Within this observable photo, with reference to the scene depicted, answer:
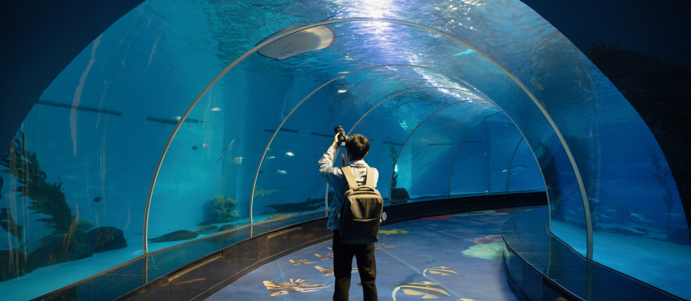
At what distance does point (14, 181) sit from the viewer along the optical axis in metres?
4.28

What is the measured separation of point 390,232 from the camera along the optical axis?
1001 cm

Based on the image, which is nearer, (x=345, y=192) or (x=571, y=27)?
(x=345, y=192)

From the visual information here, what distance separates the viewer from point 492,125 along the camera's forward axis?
18.3 meters

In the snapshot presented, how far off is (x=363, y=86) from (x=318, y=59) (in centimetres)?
281

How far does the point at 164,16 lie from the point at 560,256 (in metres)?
6.59

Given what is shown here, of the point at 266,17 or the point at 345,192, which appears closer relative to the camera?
the point at 345,192

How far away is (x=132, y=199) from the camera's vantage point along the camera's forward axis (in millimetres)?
11289

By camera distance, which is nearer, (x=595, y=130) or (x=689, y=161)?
(x=689, y=161)

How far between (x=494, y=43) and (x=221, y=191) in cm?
1186

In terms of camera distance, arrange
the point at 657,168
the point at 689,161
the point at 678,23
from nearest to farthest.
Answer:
the point at 678,23 < the point at 689,161 < the point at 657,168

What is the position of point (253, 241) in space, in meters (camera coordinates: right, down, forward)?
(-1.60, 1.57, 6.36)

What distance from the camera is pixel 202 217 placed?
13320 millimetres

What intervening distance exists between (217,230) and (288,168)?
326cm

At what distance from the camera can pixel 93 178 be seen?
20.8ft

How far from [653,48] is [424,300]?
11.4 ft

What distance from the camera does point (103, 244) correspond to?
24.8 feet

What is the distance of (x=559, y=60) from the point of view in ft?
15.7

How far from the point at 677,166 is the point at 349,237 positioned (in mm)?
3081

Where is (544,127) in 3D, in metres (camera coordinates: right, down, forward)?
(3.35, -0.39, 6.18)

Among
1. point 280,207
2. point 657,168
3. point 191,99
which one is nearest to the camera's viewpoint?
point 657,168

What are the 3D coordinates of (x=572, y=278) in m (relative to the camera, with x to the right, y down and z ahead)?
(2.49, 1.41, 4.02)

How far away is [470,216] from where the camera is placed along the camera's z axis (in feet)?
43.7
